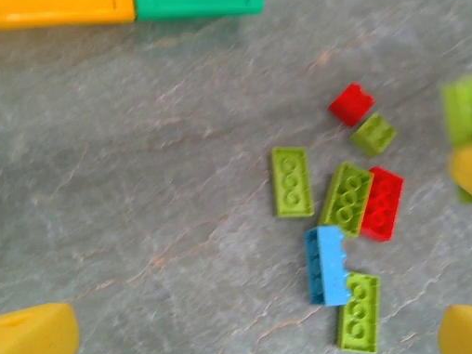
Q1. Suppose a robot drags the blue lego @ 328,275 a little to the left. Relative to the image, is that toward the centre or away from the centre?
A1. toward the centre

Q2. If the gripper shifted slightly right, as seen from its camera, would its distance to the long lime green brick @ 360,315 become smaller or larger?
A2. smaller

Q3. To push the long lime green brick @ 360,315 aside, should the gripper travel along the right or left part of the frame?
A3. right

